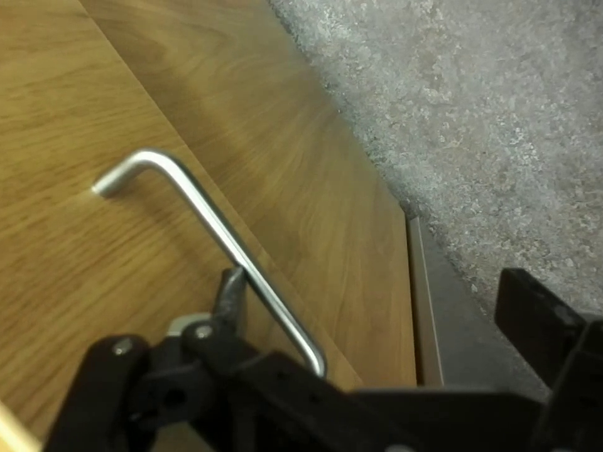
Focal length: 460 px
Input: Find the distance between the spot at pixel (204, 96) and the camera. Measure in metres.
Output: 0.329 metres
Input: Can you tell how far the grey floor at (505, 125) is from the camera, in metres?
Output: 0.807 metres
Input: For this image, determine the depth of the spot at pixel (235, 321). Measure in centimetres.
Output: 12.6 centimetres
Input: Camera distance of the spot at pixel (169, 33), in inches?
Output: 13.1 inches
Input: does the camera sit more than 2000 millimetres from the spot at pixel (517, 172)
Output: no
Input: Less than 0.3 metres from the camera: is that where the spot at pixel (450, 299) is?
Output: no
